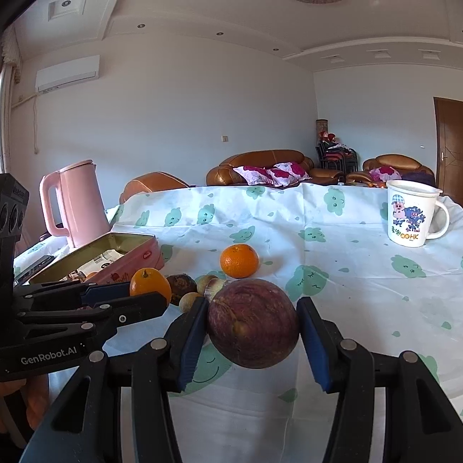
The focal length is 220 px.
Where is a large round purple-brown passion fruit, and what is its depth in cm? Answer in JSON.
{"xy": [251, 317], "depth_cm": 9.3}
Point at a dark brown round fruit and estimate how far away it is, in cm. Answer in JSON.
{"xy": [182, 283], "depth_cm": 22.9}
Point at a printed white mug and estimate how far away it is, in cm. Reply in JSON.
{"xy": [412, 201], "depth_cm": 26.3}
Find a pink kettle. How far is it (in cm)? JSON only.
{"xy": [81, 208], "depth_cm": 43.2}
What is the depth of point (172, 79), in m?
2.087
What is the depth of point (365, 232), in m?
0.360
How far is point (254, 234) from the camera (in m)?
0.391
